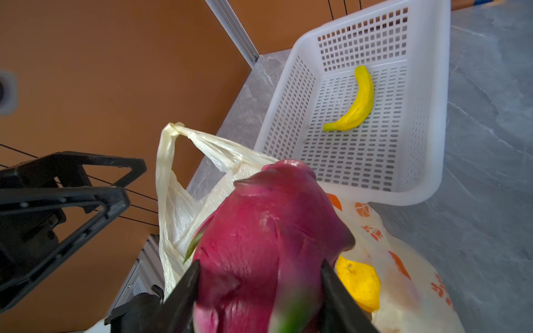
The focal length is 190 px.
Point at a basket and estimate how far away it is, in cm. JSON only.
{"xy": [378, 162], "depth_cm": 32.2}
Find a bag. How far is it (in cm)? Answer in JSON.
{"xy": [417, 308], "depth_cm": 13.6}
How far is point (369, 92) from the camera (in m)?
0.352
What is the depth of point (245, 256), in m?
0.076
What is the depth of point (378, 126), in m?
0.348
